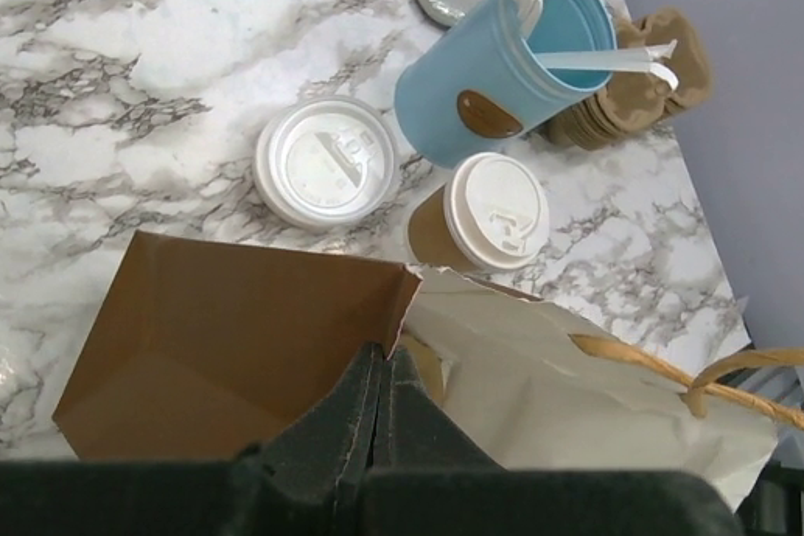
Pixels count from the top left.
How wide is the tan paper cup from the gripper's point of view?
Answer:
10.4 centimetres
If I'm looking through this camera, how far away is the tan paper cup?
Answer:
42.6 centimetres
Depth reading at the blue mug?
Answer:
45.1 centimetres
